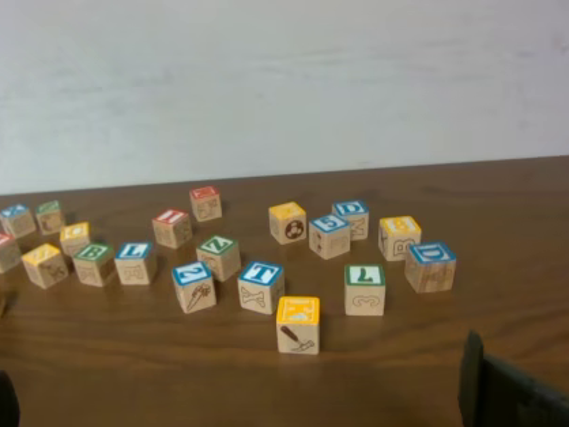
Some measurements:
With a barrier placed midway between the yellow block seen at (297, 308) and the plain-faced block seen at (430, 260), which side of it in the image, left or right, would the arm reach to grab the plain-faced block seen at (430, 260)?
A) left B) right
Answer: B
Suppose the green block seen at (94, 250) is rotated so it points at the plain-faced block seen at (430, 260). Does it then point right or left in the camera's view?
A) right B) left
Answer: A
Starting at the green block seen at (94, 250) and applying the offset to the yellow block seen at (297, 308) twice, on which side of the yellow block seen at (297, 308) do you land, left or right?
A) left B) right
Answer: B
